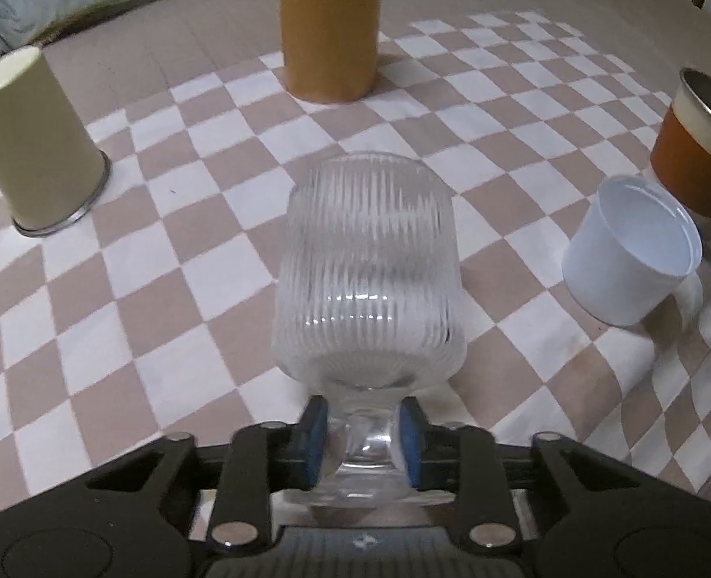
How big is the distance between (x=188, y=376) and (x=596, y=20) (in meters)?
0.921

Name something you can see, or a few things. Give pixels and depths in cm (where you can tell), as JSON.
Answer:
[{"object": "clear ribbed stemmed glass", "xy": [368, 283]}, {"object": "brown canister", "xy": [330, 14], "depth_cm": 24.2}, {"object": "checkered cloth", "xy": [143, 253], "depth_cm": 22.4}]

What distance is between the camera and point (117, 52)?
522 mm

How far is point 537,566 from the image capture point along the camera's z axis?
0.049 metres

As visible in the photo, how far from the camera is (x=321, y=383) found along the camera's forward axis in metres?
0.147

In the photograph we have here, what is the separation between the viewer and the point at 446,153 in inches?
10.78

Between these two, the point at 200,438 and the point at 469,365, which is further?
the point at 469,365

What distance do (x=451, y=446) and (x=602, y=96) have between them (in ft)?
1.277

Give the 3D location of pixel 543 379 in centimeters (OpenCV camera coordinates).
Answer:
(9.0, 4.3, 19.3)

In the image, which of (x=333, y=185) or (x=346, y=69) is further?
(x=346, y=69)

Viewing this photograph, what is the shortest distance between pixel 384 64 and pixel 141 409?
0.316 meters

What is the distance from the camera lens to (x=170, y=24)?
569 millimetres

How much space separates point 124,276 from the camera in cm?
21.6

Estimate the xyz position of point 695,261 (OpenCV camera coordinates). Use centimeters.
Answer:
(17.1, -1.6, 17.1)

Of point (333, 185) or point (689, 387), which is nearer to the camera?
point (333, 185)

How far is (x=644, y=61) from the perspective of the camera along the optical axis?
56.5 cm

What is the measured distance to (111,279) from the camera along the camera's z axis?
21.5 centimetres

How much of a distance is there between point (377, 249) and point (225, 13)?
65.1cm
